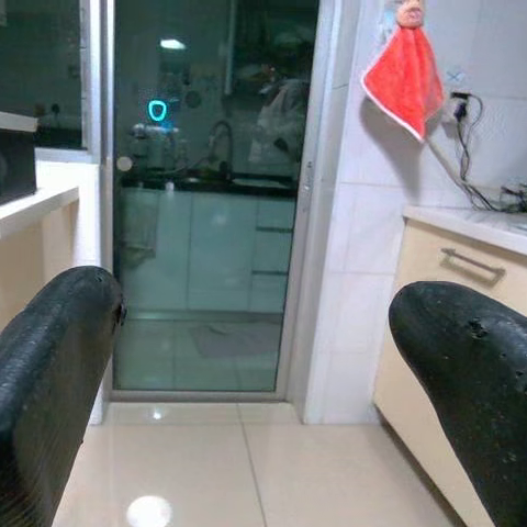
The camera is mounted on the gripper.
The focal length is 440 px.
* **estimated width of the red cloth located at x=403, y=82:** 6.4 inches
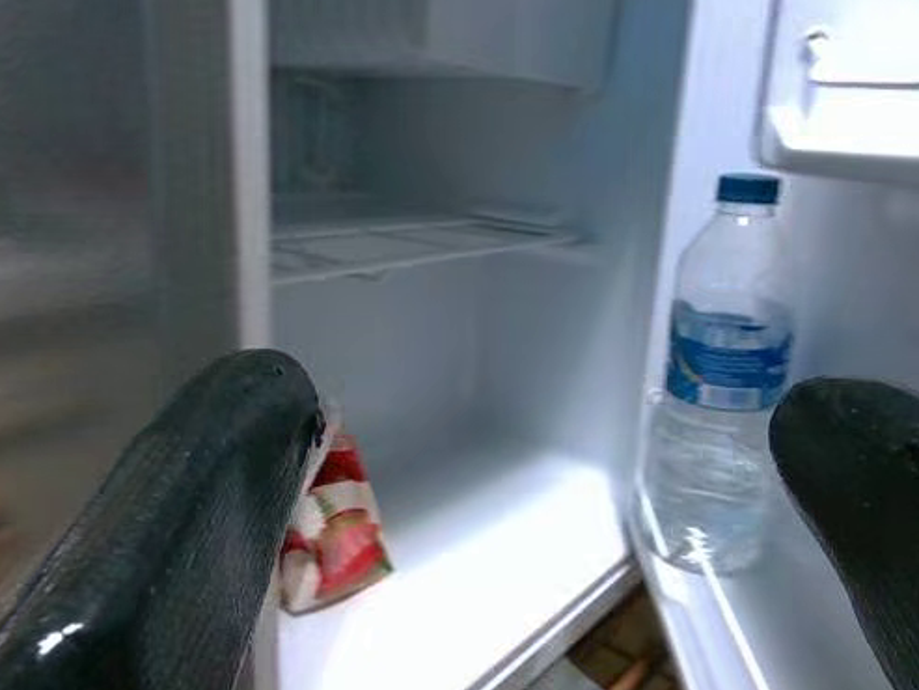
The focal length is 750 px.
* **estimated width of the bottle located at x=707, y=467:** 2.2 inches
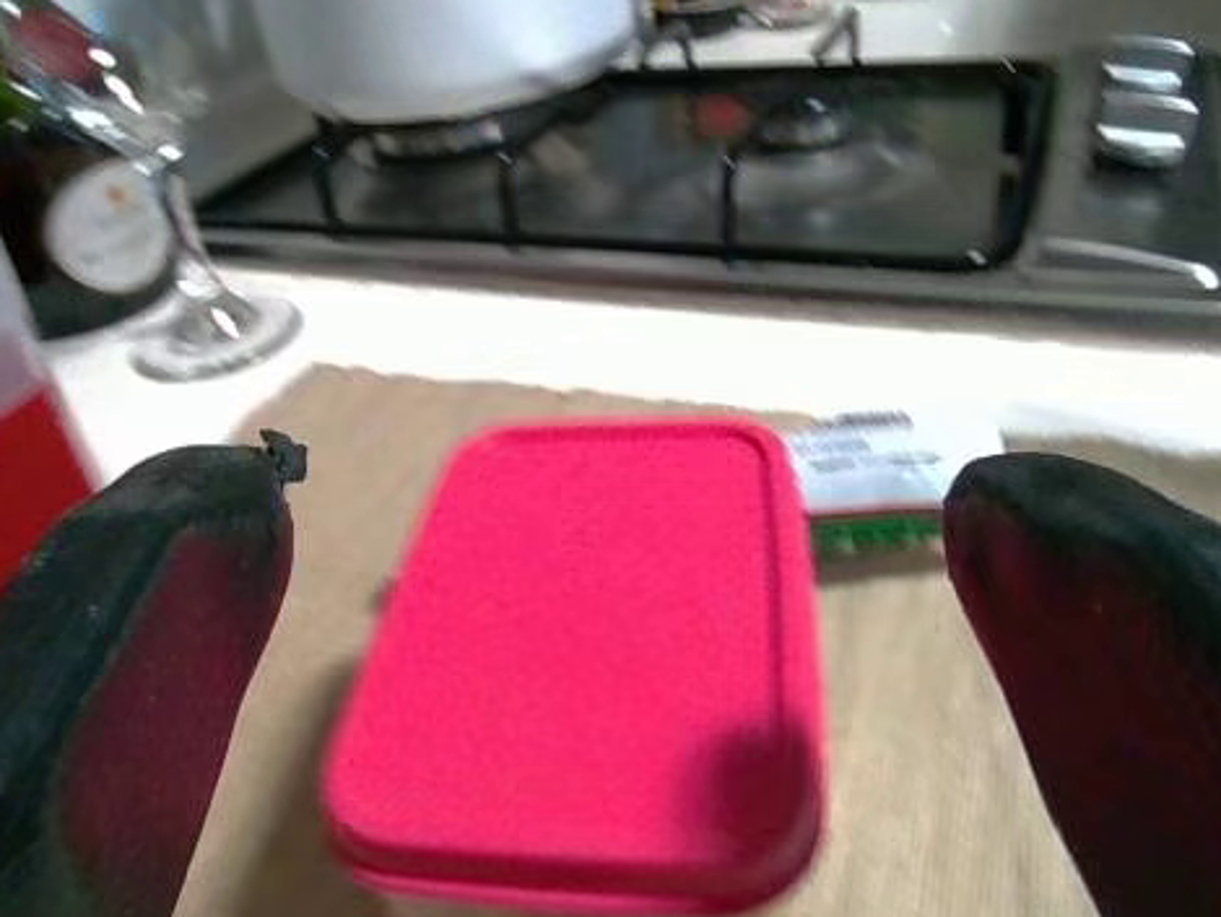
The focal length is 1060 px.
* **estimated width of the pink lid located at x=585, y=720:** 2.5 inches
